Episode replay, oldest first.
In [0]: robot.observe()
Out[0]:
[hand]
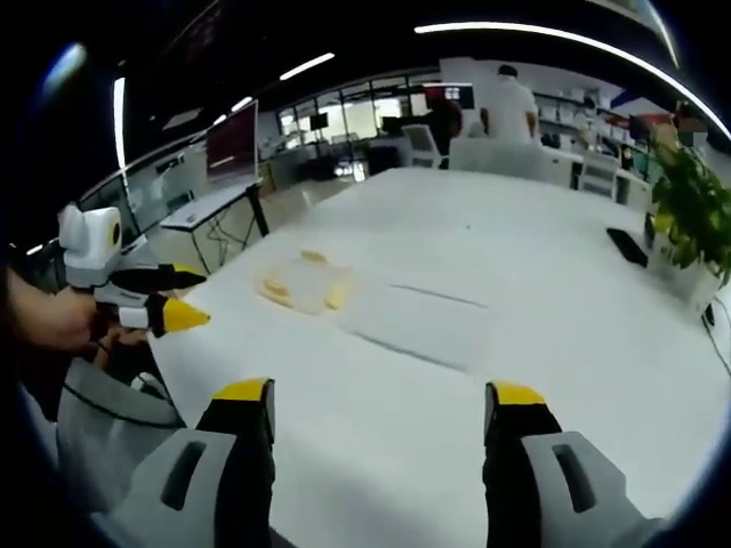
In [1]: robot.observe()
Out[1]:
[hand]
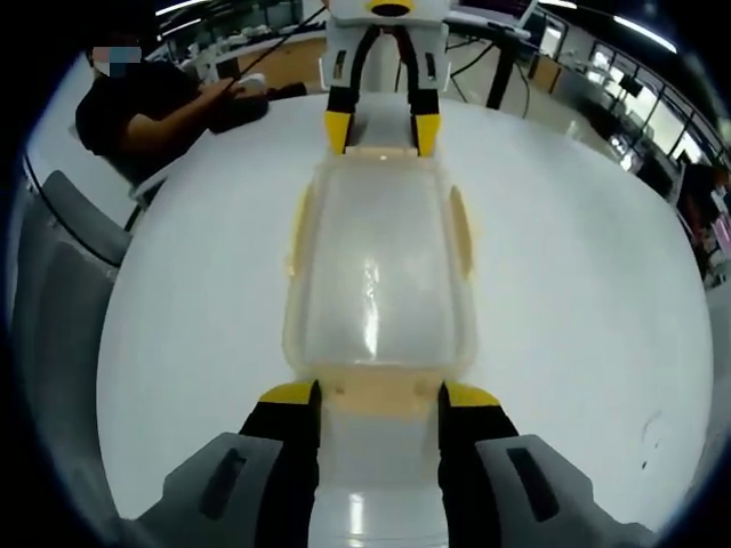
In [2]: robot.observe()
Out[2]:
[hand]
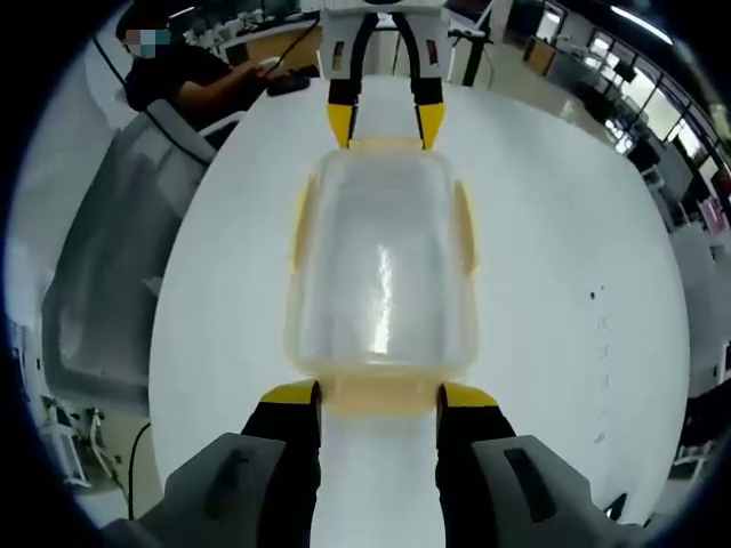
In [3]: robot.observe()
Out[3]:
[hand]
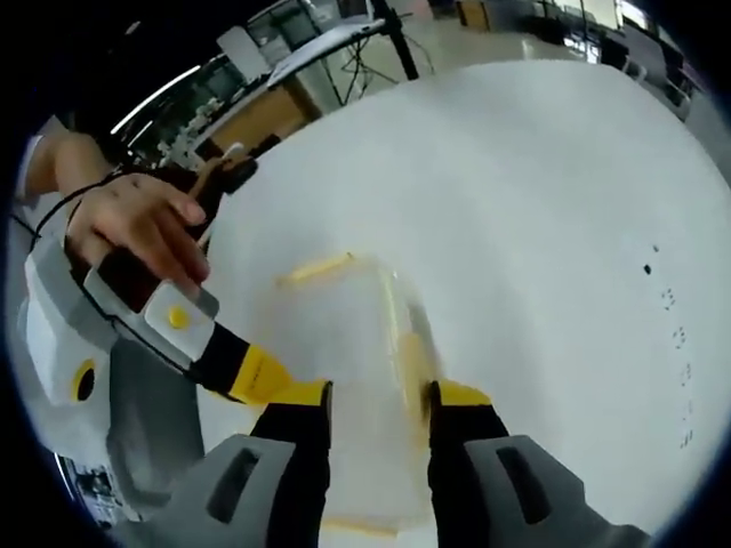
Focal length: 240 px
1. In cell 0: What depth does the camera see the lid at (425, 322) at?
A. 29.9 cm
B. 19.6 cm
A
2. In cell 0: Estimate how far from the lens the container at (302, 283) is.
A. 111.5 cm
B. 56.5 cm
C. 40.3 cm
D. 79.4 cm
C
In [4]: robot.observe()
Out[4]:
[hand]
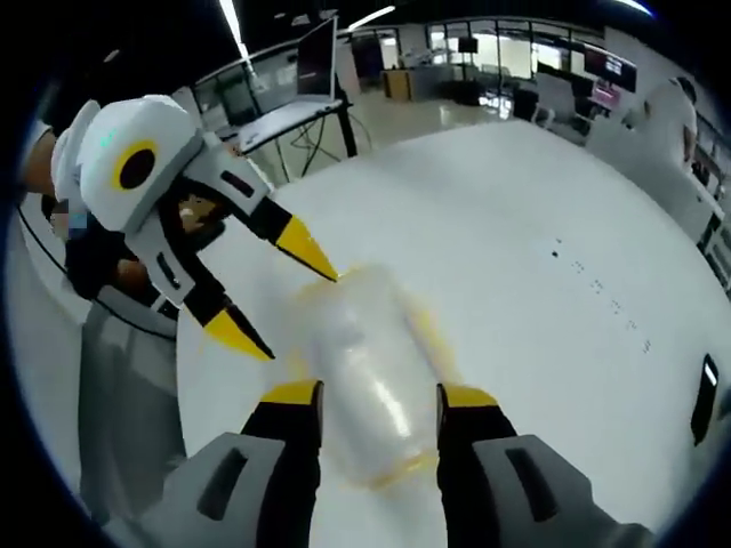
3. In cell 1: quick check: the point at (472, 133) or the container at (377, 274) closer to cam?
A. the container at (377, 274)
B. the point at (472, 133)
A
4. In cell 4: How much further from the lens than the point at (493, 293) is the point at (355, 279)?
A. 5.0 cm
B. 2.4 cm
A
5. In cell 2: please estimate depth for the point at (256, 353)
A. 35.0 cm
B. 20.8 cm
B
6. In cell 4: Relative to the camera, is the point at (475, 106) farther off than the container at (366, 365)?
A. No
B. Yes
B
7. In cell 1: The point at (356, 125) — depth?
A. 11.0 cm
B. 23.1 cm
B
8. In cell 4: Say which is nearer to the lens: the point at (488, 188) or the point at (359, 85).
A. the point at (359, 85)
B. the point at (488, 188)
B
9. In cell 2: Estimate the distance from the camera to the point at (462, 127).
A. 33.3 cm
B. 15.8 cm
A
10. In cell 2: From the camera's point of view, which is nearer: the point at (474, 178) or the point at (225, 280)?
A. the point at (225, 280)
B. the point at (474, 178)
A
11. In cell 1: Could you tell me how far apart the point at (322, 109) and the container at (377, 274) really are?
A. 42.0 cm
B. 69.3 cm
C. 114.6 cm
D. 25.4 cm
D
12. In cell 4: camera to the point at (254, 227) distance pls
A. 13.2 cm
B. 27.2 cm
A
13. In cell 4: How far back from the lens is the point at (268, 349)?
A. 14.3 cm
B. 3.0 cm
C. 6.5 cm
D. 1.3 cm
A
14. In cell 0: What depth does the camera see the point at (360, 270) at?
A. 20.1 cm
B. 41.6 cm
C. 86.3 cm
B
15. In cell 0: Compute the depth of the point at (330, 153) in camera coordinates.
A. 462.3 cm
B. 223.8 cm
A
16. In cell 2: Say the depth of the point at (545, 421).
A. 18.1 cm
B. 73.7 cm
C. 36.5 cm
A
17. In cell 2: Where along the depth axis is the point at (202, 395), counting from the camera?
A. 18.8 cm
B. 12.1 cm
A
